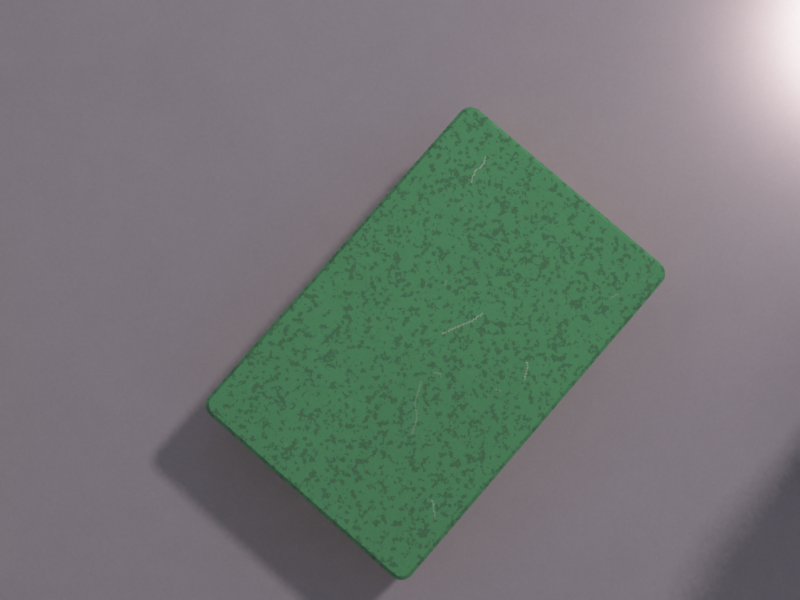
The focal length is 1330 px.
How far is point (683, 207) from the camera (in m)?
0.390
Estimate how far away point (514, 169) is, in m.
0.361
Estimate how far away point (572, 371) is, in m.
0.355
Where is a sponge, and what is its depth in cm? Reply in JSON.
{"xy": [435, 342], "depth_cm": 35.6}
